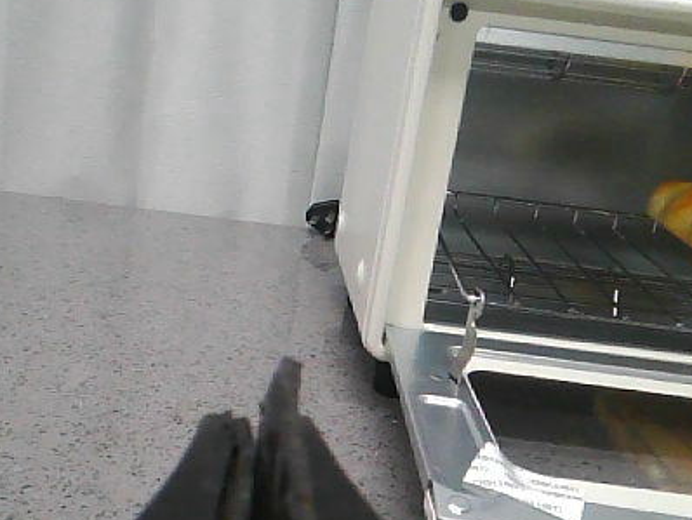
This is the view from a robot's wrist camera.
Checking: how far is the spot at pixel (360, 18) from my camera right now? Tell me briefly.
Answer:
75.0 cm or so.
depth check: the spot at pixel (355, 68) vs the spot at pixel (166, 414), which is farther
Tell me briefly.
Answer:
The spot at pixel (355, 68) is the farther one.
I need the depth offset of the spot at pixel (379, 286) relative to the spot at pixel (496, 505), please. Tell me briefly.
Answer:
The spot at pixel (379, 286) is farther by 13.1 cm.
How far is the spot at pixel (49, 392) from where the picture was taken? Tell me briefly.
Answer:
The spot at pixel (49, 392) sits about 37.9 cm away.
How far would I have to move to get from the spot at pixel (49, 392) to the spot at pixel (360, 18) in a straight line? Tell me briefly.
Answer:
Roughly 48.1 cm in a straight line.
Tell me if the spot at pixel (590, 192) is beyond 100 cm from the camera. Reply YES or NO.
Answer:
NO
